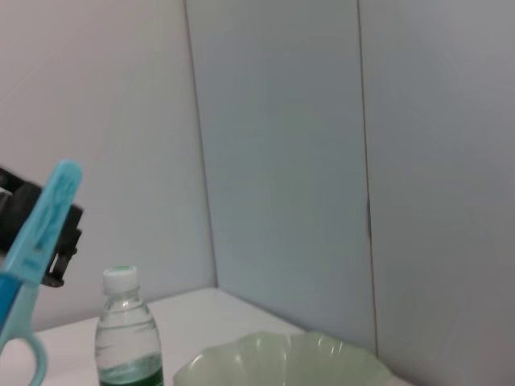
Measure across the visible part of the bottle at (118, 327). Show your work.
Physical size ~ 5.4 cm
Edge pixels: (96, 329), (156, 325)
Apparent size = sqrt((156 - 96)**2 + (329 - 325)**2) = 60 px
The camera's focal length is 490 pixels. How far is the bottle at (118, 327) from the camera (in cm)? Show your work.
Depth = focal length * physical size / apparent size = 490 * 5.4 / 60 = 44.1 cm
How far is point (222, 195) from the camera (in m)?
0.884
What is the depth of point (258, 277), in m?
0.826
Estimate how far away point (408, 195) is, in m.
0.543
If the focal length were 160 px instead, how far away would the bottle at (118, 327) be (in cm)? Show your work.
Depth = focal length * physical size / apparent size = 160 * 5.4 / 60 = 14.4 cm
